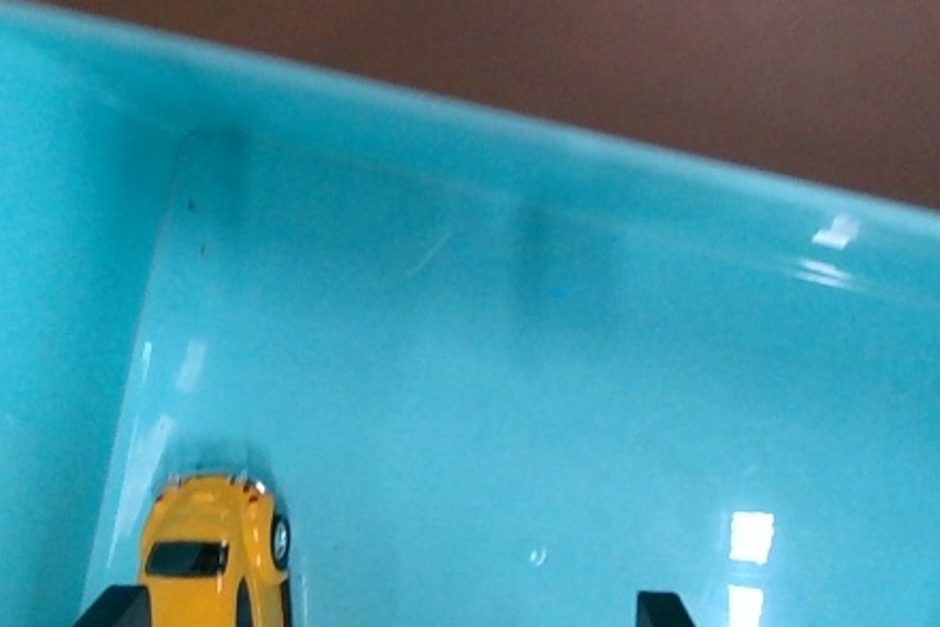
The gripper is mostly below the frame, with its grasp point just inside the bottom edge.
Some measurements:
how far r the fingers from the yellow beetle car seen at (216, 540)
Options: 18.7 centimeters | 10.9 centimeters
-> 10.9 centimeters
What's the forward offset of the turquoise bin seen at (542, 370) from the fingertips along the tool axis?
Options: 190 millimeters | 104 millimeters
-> 104 millimeters
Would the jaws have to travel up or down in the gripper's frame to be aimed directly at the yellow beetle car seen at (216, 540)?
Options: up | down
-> down
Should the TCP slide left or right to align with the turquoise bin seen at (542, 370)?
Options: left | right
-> right
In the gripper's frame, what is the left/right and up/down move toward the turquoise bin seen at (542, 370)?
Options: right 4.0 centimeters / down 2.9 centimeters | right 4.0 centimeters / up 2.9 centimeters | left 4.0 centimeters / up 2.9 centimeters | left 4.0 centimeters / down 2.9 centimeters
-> right 4.0 centimeters / up 2.9 centimeters
